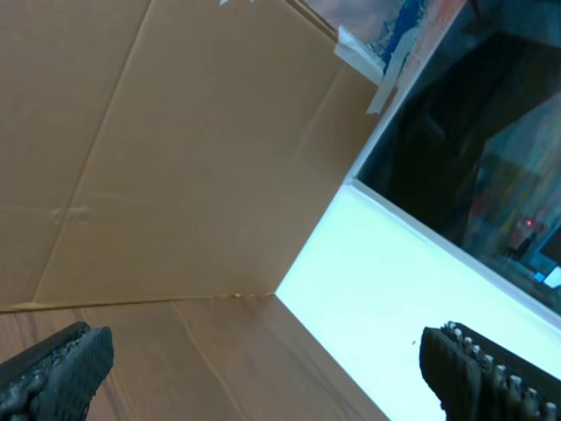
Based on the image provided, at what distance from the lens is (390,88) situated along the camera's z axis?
86.7 cm

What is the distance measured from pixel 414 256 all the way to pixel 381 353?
0.229 meters

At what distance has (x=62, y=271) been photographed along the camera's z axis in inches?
22.80

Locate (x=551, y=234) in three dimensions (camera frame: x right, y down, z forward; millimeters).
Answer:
(513, 45, 728)

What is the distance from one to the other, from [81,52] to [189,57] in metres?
0.141

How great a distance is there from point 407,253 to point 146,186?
0.566 meters

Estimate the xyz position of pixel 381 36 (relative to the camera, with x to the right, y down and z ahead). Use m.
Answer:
(0.198, -0.341, 0.750)

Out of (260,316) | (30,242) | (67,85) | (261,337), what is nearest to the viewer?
(67,85)

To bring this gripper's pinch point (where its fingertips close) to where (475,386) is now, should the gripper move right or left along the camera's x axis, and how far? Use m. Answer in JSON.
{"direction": "right", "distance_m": 0.044}

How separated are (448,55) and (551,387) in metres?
0.972

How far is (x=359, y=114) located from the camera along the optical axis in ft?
2.760

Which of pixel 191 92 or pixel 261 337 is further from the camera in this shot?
pixel 261 337

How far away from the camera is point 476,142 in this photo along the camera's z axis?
830mm

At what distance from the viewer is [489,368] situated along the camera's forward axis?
74 mm

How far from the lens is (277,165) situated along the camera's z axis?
764mm

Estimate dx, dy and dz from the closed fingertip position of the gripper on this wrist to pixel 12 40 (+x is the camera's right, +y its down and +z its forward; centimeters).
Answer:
(-27.4, -21.0, 28.7)

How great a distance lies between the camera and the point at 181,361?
0.650 metres

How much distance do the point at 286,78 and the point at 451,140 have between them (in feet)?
1.420

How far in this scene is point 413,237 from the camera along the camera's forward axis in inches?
33.09

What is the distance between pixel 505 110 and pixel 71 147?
81.7cm

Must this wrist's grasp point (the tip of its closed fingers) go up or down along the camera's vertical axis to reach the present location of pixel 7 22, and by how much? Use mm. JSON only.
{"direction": "up", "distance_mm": 223}

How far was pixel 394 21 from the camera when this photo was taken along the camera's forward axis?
0.750 metres

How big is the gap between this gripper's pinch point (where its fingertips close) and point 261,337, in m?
0.784

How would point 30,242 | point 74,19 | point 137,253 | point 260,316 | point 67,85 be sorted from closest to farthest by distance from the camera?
point 74,19, point 67,85, point 30,242, point 137,253, point 260,316

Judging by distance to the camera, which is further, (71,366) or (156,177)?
(156,177)

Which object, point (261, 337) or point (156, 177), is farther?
point (261, 337)

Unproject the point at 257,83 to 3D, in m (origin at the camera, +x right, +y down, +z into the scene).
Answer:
(-0.037, -0.207, 0.618)
